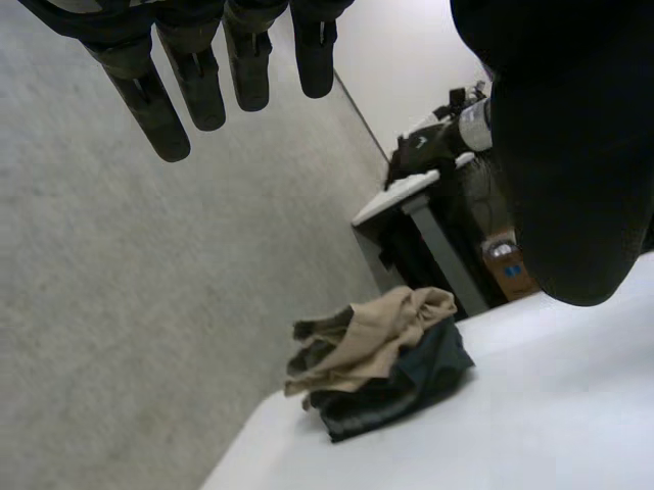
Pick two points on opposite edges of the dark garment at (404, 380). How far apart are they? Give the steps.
Actual size: about 22.5 cm
Edges: (325, 424), (463, 348)
Size in pixels = sqrt((463 - 325)^2 + (424 - 348)^2) = 158 px
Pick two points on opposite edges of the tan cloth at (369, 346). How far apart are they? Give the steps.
Actual size: about 10.6 cm
Edges: (351, 304), (383, 376)
Size in pixels = sqrt((383 - 351)^2 + (376 - 304)^2) = 79 px
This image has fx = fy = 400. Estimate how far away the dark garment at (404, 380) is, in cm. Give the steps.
Depth = focal length * actual size / size in pixels = 400 * 22.5 / 158 = 57.0 cm
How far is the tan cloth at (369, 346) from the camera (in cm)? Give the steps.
Depth = focal length * actual size / size in pixels = 400 * 10.6 / 79 = 53.7 cm
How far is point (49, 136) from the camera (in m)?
0.79
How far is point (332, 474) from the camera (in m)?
0.53
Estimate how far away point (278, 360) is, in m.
1.03
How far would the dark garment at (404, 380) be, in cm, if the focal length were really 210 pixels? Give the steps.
Depth = focal length * actual size / size in pixels = 210 * 22.5 / 158 = 29.9 cm
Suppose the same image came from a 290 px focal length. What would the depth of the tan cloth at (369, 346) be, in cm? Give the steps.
Depth = focal length * actual size / size in pixels = 290 * 10.6 / 79 = 38.9 cm
